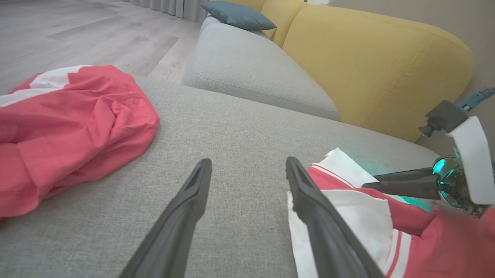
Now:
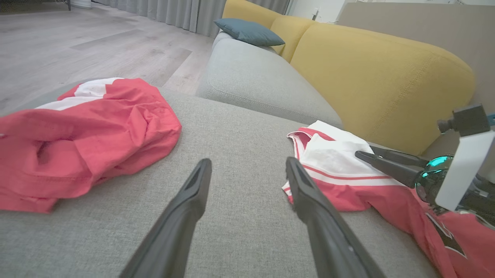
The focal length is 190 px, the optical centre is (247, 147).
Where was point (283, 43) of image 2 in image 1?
[274, 27]
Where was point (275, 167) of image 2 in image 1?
[269, 162]
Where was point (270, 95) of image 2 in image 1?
[261, 81]
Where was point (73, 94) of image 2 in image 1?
[29, 86]
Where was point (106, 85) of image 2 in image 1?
[69, 74]
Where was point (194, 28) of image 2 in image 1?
[181, 13]
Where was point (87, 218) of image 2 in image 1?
[41, 238]
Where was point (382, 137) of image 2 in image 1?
[379, 123]
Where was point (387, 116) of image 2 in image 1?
[384, 102]
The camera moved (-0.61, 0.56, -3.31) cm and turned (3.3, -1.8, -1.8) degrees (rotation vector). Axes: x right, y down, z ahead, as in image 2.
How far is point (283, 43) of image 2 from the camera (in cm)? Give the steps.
Match in image 1: (274, 27)
Lens distortion: small
Without the rotation = (274, 27) rotated by (-3.3, 1.8, 1.8) degrees = (283, 42)
Parallax in y = 42 - 43 = -1 px, too small to triangulate
Depth ≈ 168.3 cm
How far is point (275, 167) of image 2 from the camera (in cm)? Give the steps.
Match in image 1: (269, 162)
Lens distortion: small
Without the rotation = (269, 162) rotated by (-3.3, 1.8, 1.8) degrees = (275, 174)
Parallax in y = 174 - 167 = 7 px, too small to triangulate
Depth ≈ 28.0 cm
